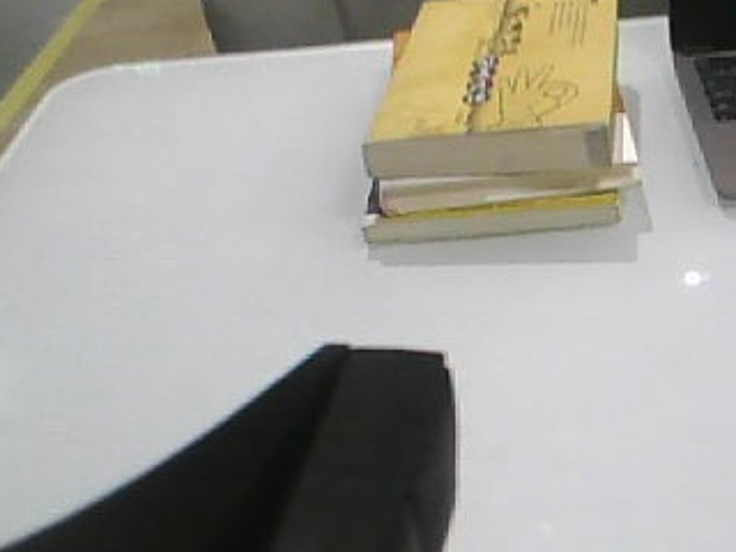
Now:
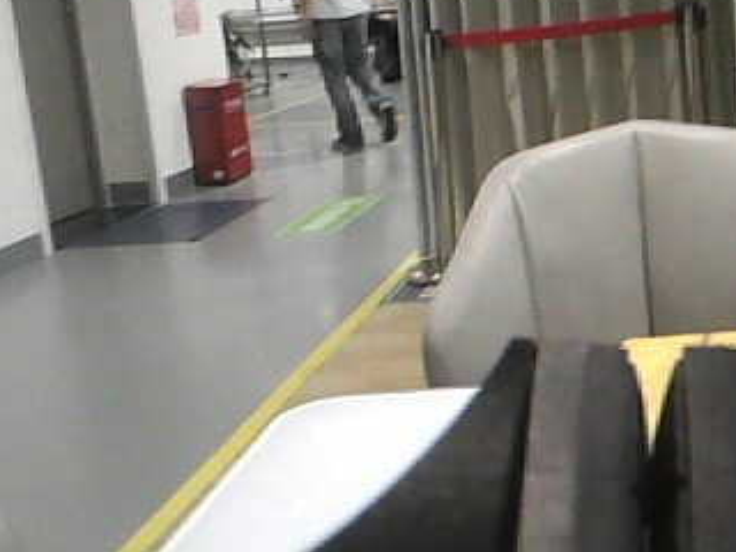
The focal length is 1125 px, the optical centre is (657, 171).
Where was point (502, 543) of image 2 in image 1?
on the gripper
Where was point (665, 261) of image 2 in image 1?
out of view
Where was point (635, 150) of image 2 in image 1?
out of view
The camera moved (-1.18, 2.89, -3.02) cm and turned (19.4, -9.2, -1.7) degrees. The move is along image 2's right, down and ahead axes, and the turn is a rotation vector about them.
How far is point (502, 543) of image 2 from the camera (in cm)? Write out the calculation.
In image 1: it moves with the camera, so can't triangulate
Estimated depth ~ 8.3 cm
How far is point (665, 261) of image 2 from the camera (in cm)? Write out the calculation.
In image 1: out of view, so can't triangulate
Estimated depth ~ 124.1 cm
